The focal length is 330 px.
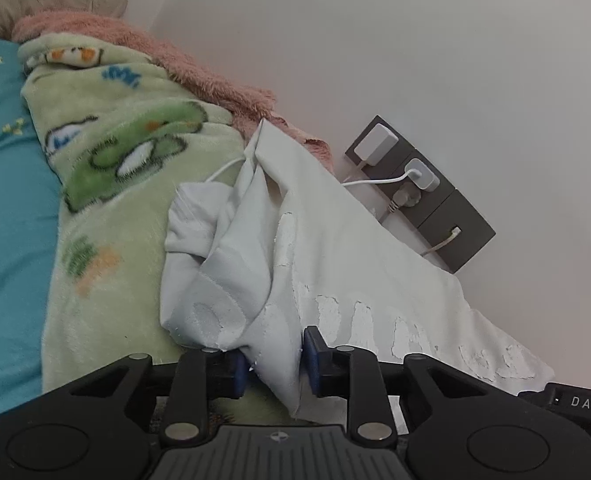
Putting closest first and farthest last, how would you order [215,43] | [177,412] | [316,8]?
[177,412] → [316,8] → [215,43]

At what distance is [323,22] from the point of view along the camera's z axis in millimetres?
585

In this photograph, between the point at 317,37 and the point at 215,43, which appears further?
the point at 215,43

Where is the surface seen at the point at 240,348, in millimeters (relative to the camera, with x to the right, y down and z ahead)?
(-19, 38, 111)

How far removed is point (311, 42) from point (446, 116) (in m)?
0.33

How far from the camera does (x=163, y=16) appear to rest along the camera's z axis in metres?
0.97

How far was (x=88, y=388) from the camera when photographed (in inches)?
2.72

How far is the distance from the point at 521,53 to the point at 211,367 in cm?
58.9

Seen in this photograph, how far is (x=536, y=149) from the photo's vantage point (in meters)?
0.38

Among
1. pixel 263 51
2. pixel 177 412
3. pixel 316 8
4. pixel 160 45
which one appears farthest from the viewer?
pixel 263 51

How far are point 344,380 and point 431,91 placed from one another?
524 millimetres

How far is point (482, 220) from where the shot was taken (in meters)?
0.44

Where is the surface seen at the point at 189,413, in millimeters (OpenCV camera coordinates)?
(-23, 38, 63)

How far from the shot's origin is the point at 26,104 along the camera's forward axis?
0.35 metres

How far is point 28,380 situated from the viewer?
0.509 feet

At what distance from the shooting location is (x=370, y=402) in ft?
0.23

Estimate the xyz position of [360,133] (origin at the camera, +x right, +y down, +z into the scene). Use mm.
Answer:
(116, -189, 554)

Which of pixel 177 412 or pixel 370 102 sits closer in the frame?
pixel 177 412

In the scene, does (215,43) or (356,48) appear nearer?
(356,48)

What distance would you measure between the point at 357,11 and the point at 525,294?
594mm

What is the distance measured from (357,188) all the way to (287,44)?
38.5cm

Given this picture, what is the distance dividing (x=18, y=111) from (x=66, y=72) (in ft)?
0.33

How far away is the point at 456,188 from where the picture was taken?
463 millimetres
